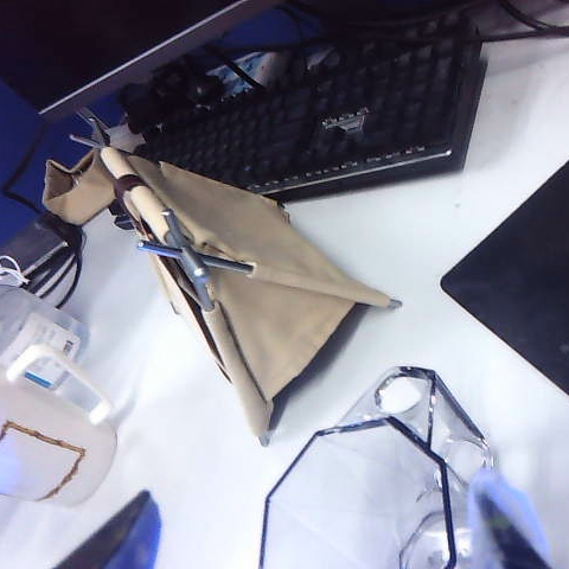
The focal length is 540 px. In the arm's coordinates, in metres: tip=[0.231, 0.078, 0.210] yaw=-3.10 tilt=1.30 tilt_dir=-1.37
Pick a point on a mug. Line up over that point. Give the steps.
Mug: at (46, 447)
Spot straight below the gripper: below the image
Error right in the image ≈ -0.316 m
Error up in the image ≈ 0.119 m
Image right, in the arm's axes = (cos(yaw), sin(yaw)) = (cos(-3.10), sin(-3.10)) = (-0.999, -0.042)
Image up, in the arm's axes = (-sin(yaw), cos(yaw)) = (0.042, -0.999)
Move = error right × image right + error up × image up = -0.316 × (-0.999, -0.042) + 0.119 × (0.042, -0.999) = (0.321, -0.106) m
Target = tip + move = (0.231, 0.078) + (0.321, -0.106) = (0.552, -0.028) m
Length of the move = √(0.321² + (-0.106)²) = 0.338 m
Lined up before moving (within 0.02 m)? 0.338 ≥ 0.02, so no
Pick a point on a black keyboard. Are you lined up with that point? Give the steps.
Black keyboard: at (382, 112)
Spot straight below the gripper: below the image
Error right in the image ≈ -0.054 m
Error up in the image ≈ 0.351 m
Image right, in the arm's axes = (cos(yaw), sin(yaw)) = (cos(-3.10), sin(-3.10)) = (-0.999, -0.042)
Image up, in the arm's axes = (-sin(yaw), cos(yaw)) = (0.042, -0.999)
Move = error right × image right + error up × image up = -0.054 × (-0.999, -0.042) + 0.351 × (0.042, -0.999) = (0.069, -0.348) m
Target = tip + move = (0.231, 0.078) + (0.069, -0.348) = (0.300, -0.270) m
Length of the move = √(0.069² + (-0.348)²) = 0.355 m
Lined up (within 0.02 m)? 0.355 ≥ 0.02, so no
